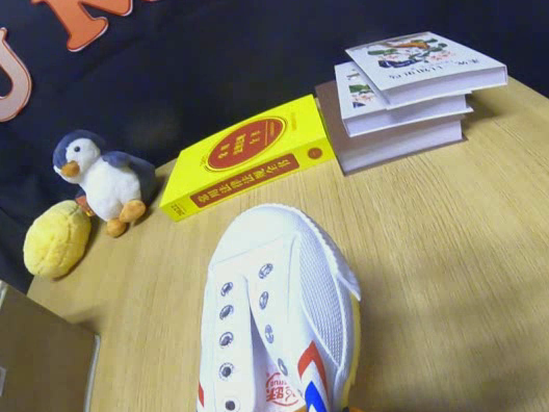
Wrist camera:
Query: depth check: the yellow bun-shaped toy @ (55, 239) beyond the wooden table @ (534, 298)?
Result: yes
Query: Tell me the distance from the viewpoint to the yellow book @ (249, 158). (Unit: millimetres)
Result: about 479 mm
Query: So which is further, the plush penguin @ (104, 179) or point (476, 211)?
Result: the plush penguin @ (104, 179)
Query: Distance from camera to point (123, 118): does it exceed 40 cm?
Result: yes
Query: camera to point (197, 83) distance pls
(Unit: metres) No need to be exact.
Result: about 0.69 m
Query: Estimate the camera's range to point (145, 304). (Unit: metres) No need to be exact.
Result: about 0.40 m
